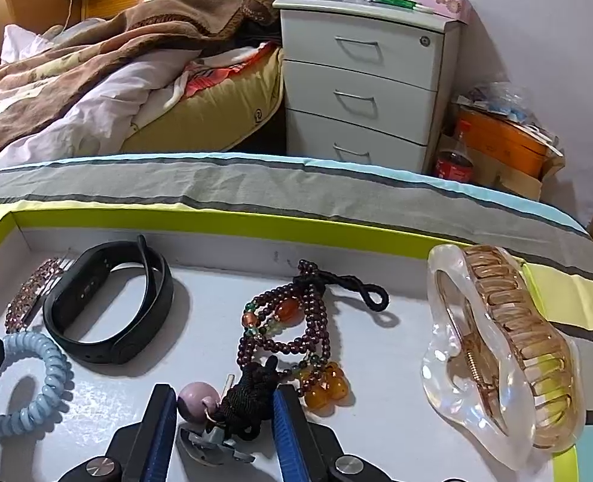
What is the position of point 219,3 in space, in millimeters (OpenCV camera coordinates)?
(-176, -701, 895)

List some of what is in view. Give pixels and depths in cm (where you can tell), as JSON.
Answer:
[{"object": "dark red bead bracelet", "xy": [283, 321]}, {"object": "light blue spiral hair tie", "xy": [51, 381]}, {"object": "black wristband", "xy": [110, 310], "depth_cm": 15.3}, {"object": "pink beaded clip", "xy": [32, 292], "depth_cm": 15.5}, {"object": "pink bead", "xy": [199, 400], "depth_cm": 10.8}]

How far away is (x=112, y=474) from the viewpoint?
5.8cm

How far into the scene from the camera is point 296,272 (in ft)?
0.561

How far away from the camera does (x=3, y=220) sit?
0.160 meters

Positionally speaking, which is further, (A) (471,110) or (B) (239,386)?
(A) (471,110)

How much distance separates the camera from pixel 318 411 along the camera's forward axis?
12.5 cm

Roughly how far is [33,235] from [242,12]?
933mm

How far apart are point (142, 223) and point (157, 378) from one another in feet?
0.246

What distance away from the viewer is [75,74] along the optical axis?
706 millimetres

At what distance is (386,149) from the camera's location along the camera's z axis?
0.883 meters

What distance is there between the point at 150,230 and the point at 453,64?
103.6cm

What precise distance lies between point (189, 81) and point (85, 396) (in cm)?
77.3

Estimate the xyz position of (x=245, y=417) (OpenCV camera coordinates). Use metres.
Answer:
(-0.014, 0.054, 0.103)

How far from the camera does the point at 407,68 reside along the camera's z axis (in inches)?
28.73

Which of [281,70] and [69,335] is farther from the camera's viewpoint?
[281,70]

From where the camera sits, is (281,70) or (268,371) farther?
(281,70)

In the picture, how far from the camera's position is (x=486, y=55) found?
3.085 feet
